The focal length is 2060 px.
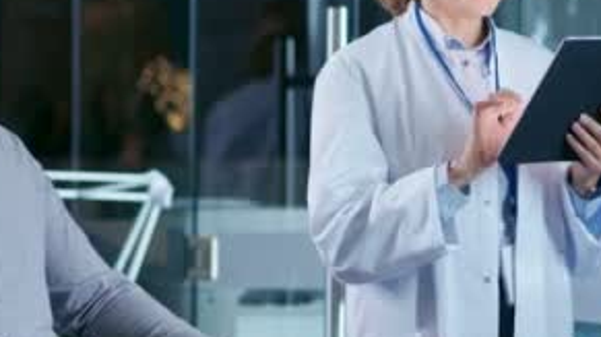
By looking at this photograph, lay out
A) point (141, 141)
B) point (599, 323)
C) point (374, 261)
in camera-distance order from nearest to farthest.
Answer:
point (374, 261) → point (599, 323) → point (141, 141)

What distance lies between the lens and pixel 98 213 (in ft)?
17.4

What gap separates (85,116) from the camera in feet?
20.1

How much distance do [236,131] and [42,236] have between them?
276 centimetres

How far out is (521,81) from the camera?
290 centimetres

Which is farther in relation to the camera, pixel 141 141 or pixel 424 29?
pixel 141 141

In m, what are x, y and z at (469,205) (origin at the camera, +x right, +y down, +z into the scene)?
(0.23, 0.05, 2.80)

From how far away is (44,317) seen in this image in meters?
2.62

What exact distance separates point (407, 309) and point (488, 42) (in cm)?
40

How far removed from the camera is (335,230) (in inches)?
110

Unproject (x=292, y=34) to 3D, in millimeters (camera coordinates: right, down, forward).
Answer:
(-21, -344, 5289)

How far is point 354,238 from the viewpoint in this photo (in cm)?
278

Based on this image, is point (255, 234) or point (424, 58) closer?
point (424, 58)

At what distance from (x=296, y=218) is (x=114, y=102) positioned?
1.22 meters

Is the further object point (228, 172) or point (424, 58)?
point (228, 172)

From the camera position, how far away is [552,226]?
2861mm

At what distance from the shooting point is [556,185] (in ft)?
9.38

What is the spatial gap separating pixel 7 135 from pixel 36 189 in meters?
0.09

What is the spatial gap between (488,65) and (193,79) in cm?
202

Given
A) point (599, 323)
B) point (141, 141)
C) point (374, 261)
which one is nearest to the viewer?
point (374, 261)

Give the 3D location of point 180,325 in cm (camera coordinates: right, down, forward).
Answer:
(-15, 20, 266)

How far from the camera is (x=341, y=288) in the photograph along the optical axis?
3844 millimetres

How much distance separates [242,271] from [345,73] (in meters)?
2.02
